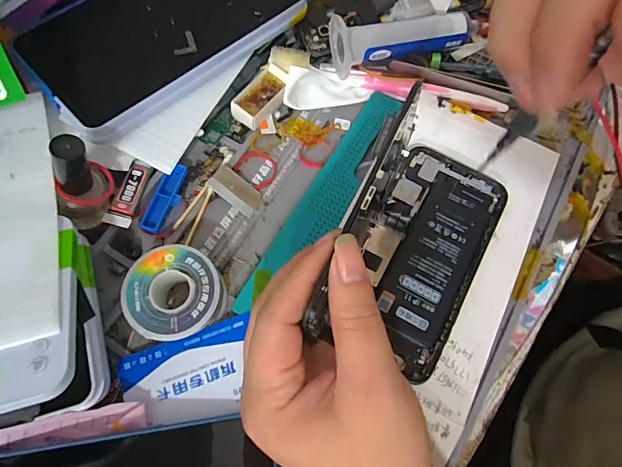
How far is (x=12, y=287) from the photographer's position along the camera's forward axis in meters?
0.197

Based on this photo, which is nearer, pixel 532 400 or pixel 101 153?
pixel 101 153

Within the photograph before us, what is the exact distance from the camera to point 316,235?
0.888ft

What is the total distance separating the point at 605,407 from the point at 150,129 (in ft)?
1.367

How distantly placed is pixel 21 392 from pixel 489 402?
0.249 meters

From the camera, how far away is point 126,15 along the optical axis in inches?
11.17

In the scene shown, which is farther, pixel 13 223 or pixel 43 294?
pixel 13 223

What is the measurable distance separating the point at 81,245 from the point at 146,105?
97 millimetres

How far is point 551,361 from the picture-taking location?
16.29 inches

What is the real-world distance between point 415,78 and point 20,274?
0.289 m

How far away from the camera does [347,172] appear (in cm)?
28.8

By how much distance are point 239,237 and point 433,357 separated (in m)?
0.146

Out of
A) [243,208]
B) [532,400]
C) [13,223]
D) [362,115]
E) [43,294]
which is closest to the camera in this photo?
[43,294]

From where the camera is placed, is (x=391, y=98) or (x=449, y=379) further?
(x=391, y=98)

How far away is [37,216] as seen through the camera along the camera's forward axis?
22.3cm

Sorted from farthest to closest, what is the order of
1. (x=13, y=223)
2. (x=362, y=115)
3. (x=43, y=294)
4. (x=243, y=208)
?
(x=362, y=115), (x=243, y=208), (x=13, y=223), (x=43, y=294)

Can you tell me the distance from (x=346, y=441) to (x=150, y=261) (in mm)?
146

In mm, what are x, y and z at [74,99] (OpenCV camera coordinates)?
(-150, -85, 255)

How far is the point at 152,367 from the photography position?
0.239m

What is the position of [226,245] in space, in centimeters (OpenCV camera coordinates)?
(-5.8, 0.8, 27.2)

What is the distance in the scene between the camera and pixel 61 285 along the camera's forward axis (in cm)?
20.2

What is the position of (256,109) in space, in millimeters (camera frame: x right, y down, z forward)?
(-40, -91, 292)

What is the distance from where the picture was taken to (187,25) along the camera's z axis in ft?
0.957
